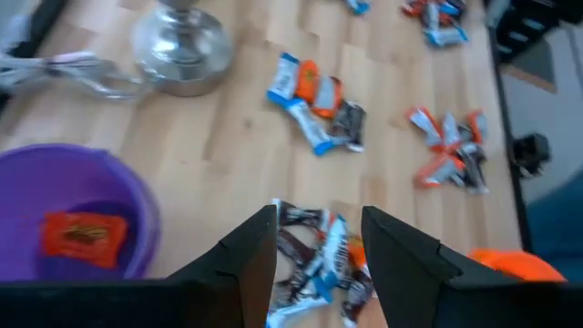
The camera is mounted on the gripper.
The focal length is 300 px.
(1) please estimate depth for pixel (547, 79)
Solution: 78.8 inches
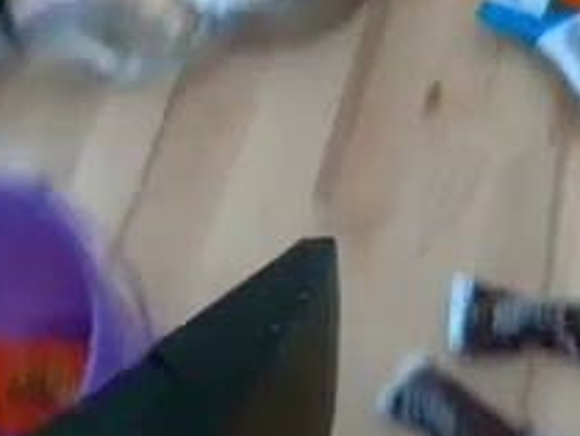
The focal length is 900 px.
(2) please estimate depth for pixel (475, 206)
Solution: 16.7 inches
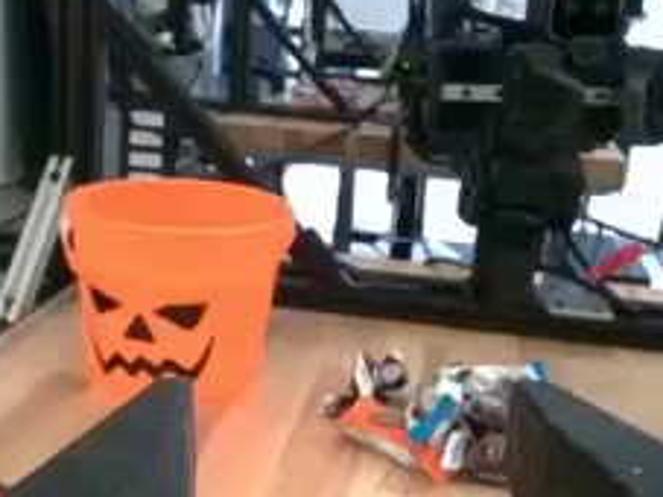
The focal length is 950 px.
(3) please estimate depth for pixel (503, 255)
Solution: 29.9 inches
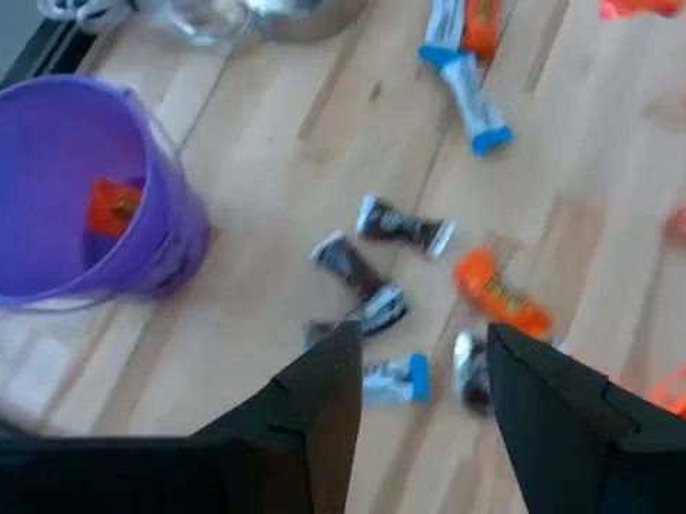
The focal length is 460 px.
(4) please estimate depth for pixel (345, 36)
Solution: 16.7 inches
